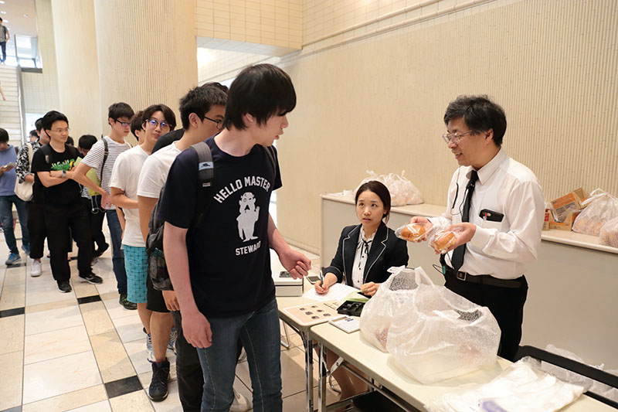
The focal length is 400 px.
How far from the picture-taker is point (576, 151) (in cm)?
299

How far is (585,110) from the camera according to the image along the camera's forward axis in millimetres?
2910

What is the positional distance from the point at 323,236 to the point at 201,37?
3092mm

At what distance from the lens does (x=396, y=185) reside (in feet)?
13.0

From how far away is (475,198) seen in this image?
183cm

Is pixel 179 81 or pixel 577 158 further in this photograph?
pixel 179 81

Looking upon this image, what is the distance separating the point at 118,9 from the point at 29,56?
17114 mm

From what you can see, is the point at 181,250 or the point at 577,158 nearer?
the point at 181,250

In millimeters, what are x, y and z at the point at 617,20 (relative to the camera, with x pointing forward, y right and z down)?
(2713, 2102, -1263)

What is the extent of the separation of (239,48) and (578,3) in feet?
13.8

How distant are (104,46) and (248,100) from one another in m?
4.38

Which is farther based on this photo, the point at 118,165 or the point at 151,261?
the point at 118,165

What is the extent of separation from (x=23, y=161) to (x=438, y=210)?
456 centimetres

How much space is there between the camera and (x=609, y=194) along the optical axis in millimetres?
2709

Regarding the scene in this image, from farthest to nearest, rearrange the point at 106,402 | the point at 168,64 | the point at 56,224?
the point at 168,64
the point at 56,224
the point at 106,402

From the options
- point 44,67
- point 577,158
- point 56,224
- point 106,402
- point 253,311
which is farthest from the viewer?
point 44,67

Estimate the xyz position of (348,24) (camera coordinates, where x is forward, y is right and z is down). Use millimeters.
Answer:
(4977, 497, -2268)

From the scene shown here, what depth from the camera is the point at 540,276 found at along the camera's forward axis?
2.62m

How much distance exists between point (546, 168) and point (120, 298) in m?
4.03

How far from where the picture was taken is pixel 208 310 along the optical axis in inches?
52.8

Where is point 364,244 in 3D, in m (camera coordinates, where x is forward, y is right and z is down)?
(2.42, 0.34, 0.24)

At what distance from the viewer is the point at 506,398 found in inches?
45.3

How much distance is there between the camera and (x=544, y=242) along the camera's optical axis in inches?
103
